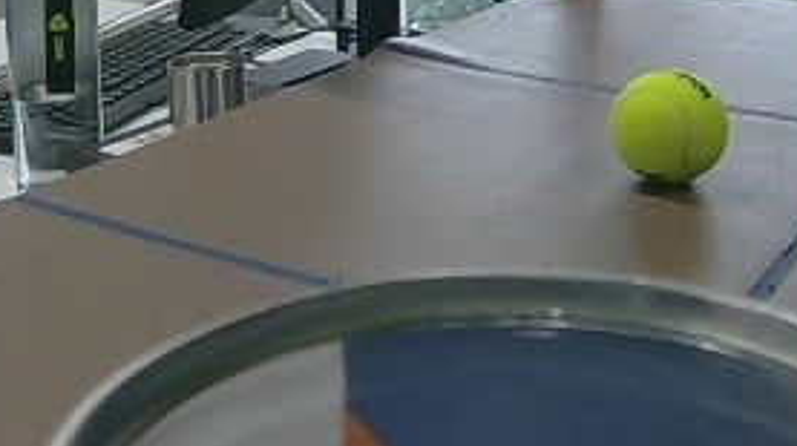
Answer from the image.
The width of the tennis ball at (671, 128) is 0.065m.
The tennis ball at (671, 128) lies at roughly 0.759m from the camera.
